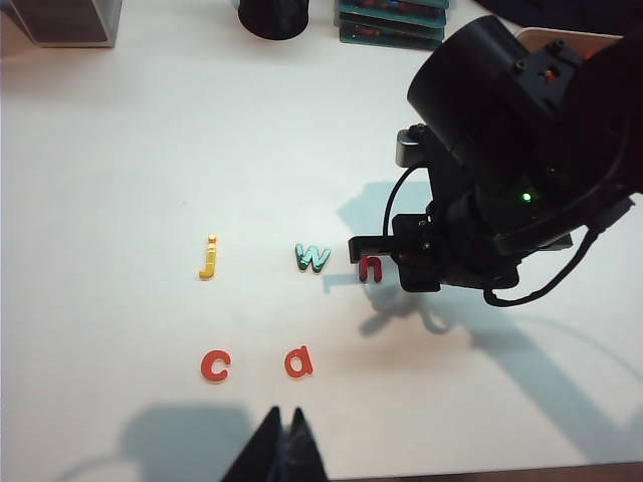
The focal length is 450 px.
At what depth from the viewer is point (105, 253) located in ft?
1.313

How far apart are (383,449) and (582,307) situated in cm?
23.7

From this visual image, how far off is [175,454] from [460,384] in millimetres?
234

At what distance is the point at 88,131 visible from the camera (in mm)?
453

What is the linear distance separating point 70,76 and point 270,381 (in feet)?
1.242

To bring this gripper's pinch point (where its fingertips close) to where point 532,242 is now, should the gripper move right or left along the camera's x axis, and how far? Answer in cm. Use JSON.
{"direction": "right", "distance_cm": 11.1}

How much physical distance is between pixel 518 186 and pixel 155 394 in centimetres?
30.1

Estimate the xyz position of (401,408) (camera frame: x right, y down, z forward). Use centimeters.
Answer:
(5.8, 13.6, 37.5)

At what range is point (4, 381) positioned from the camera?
1.134 ft

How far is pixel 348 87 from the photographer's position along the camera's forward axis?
525mm

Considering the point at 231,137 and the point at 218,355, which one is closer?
the point at 218,355

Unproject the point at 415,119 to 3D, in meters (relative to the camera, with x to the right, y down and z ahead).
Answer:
(0.096, -0.139, 0.517)

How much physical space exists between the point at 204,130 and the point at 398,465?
0.362 metres

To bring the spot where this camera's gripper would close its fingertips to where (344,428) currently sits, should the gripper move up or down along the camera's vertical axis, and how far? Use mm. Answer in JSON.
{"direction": "down", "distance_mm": 109}

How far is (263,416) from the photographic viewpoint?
14.11 inches

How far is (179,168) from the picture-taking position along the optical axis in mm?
449

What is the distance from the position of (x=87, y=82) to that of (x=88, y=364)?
295 mm

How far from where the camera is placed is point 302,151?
477 millimetres

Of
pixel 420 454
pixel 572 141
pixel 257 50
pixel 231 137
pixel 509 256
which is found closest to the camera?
pixel 572 141

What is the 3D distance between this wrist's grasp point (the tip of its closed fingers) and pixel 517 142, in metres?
0.177

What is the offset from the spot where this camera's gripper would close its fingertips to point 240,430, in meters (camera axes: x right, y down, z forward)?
(-0.059, 0.107, 0.257)

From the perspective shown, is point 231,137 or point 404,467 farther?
point 231,137

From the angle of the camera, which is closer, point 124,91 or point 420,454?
point 420,454

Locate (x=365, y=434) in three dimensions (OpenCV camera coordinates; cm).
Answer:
(2.8, 15.2, 36.2)

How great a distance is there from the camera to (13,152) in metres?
0.432

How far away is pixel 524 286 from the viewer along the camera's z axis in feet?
1.446

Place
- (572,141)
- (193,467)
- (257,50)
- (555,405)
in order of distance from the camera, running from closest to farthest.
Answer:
(572,141) < (193,467) < (555,405) < (257,50)
